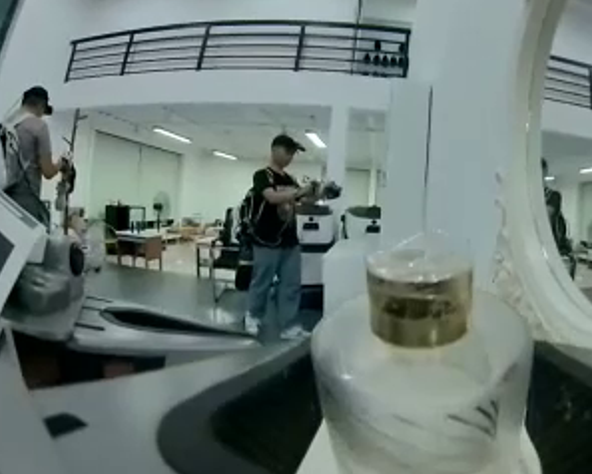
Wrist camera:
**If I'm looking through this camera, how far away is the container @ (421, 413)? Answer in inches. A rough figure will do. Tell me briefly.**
The z-distance from the camera to the container @ (421, 413) is 3in.

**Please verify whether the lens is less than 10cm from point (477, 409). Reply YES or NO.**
YES

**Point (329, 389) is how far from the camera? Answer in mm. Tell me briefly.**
In camera coordinates, point (329, 389) has a depth of 95mm.

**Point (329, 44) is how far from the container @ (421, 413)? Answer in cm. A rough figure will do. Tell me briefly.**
The distance separating the container @ (421, 413) and point (329, 44) is roughly 441cm.

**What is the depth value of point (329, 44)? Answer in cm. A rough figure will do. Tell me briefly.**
In camera coordinates, point (329, 44) has a depth of 362cm.

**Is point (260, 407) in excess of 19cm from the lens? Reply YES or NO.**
NO

